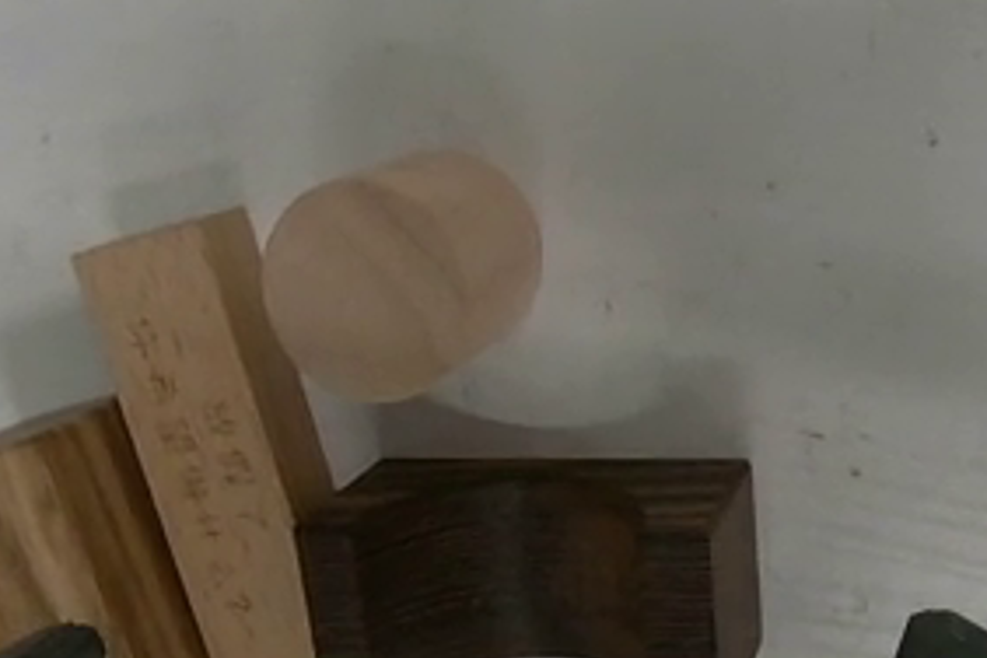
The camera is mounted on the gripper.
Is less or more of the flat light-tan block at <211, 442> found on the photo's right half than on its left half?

less

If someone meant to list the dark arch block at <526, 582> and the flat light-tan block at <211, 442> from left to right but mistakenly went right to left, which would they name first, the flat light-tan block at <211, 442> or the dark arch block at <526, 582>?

the dark arch block

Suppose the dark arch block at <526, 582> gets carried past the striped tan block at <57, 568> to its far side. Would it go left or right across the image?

left

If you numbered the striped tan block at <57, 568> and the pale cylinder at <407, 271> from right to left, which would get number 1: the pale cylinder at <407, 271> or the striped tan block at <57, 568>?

the pale cylinder

